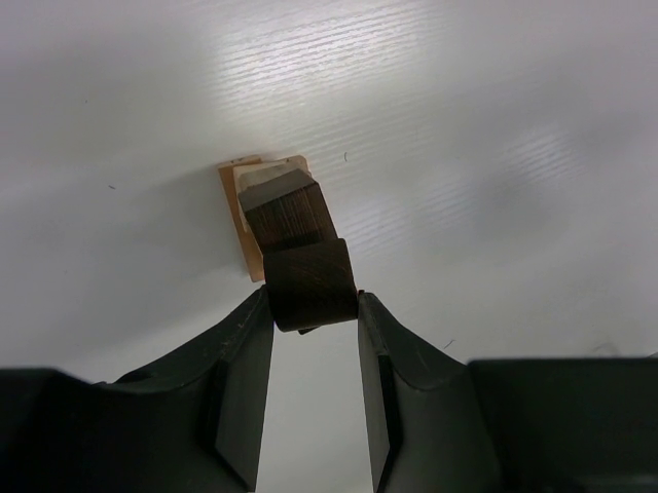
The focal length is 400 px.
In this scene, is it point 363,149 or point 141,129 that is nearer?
point 141,129

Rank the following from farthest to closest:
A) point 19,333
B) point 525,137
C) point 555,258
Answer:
point 555,258, point 525,137, point 19,333

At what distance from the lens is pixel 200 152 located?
0.23 m

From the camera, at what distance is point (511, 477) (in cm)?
2.9

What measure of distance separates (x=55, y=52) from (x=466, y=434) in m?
0.24

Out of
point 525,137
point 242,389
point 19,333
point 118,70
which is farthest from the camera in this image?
point 525,137

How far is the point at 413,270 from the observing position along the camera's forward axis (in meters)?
0.30

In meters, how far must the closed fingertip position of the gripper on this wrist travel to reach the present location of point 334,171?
0.13

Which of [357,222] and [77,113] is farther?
[357,222]

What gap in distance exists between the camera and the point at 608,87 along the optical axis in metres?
0.30

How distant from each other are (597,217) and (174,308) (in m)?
0.34

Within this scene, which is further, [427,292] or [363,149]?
[427,292]

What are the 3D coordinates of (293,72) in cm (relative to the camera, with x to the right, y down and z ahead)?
(-2.2, -9.9, 22.8)

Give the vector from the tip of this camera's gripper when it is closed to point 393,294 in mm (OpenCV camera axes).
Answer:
(53, 17, 157)

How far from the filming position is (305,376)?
0.31 m

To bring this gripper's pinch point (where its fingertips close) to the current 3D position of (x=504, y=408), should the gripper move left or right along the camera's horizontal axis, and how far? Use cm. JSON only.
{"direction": "right", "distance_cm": 2.1}

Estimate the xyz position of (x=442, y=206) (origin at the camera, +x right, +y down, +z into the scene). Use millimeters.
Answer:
(79, -29, 291)

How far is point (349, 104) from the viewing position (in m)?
0.24

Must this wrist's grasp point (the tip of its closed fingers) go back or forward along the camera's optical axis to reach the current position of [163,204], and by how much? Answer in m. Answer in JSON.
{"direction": "forward", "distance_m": 0.083}

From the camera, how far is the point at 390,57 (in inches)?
9.47

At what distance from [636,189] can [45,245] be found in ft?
1.45

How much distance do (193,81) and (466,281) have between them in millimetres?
243

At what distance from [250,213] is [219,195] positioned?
0.10 metres

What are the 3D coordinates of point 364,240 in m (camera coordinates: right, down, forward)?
(0.022, -0.004, 0.282)

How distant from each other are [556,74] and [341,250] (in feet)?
0.78

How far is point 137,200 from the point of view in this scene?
0.746 feet

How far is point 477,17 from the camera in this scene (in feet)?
0.81
